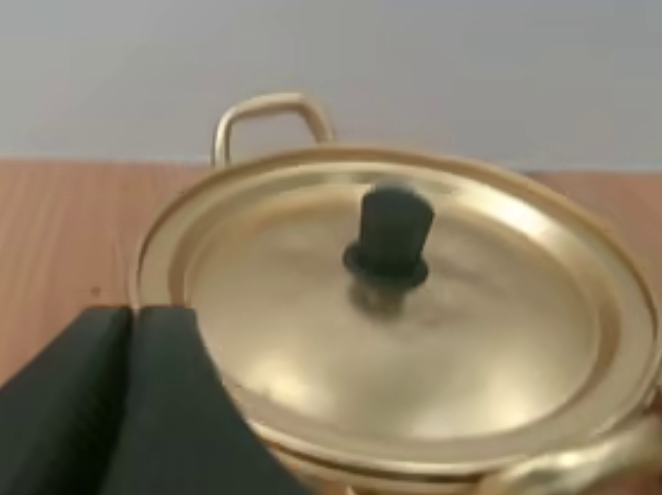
- If the gold pot at (431, 333) marks the destination, how far should the small black knob at (383, 254) travel left/right, up/down and forward/back as the camera sees it? [mm] A rough figure will do. Positive means left and up and forward.
= (-12, -21, -14)
- Does the small black knob come in narrower than 48 mm?
= yep
